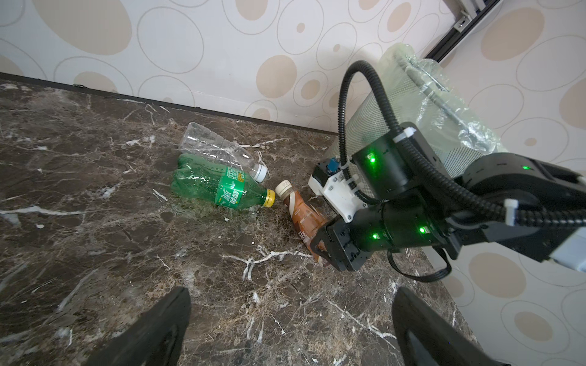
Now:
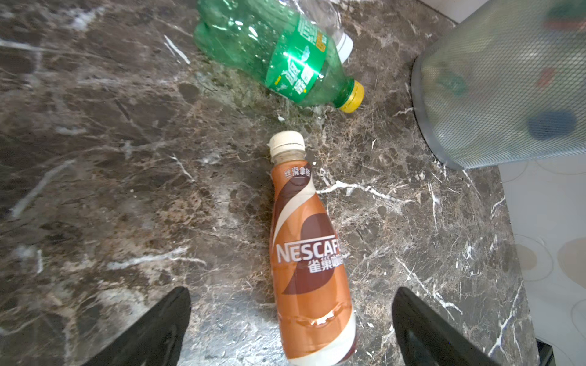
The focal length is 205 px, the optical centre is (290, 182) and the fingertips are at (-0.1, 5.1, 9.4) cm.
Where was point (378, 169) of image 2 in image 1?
[302, 238]
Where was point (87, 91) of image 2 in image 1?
[107, 228]
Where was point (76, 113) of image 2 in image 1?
[101, 241]
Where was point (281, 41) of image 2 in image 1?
[220, 181]
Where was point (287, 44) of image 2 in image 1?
[222, 182]
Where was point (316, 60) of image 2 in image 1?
[239, 186]
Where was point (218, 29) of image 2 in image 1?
[184, 179]
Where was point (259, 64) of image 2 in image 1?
[208, 193]
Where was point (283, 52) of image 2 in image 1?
[221, 186]
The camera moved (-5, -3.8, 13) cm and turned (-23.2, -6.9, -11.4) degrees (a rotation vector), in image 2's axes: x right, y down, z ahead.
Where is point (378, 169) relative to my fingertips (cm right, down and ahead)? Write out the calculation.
In image 1: (302, 238)
Lens distortion: small
Without the rotation = (302, 238) rotated by (23.2, 6.9, 11.4) degrees = (324, 158)
Shift in x = 324 - 378 = -54 px
Pixels from centre = 324 - 290 = 34 px
Depth = (focal length * move right - pixels from centre * move ahead) / shift = (205 * (-5) - 34 * 13) / (-54) = (-1025 - 442) / (-54) = -1467 / (-54) = 27.2 cm
Right of the camera = (x - centre x) * depth / focal length = (378 - 290) * 27.2 / 205 = 11.7 cm
Down from the camera = (y - centre y) * depth / focal length = (169 - 182) * 27.2 / 205 = -1.7 cm
From the fingertips = (right, down, depth) - fingertips = (11.7, -1.7, 27.2) - (-0.1, 5.1, 9.4) = (11.8, -6.8, 17.8) cm
Between the fingers? no
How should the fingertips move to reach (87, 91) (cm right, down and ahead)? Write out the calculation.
In image 1: (107, 228)
Lens distortion: small
Without the rotation = (107, 228) rotated by (23.2, 6.9, 11.4) degrees = (146, 111)
Shift in x = 146 - 87 = 59 px
Pixels from centre = 146 - 290 = -144 px
Depth = (focal length * move right - pixels from centre * move ahead) / shift = (205 * (-5) - (-144) * 13) / 59 = (-1025 - (-1872)) / 59 = 847 / 59 = 14.4 cm
Right of the camera ~ -14.3 cm
Down from the camera ~ -6.0 cm
From the fingertips = (right, down, depth) - fingertips = (-14.3, -6.0, 14.4) - (-0.1, 5.1, 9.4) = (-14.2, -11.1, 5.0) cm
Between the fingers? no
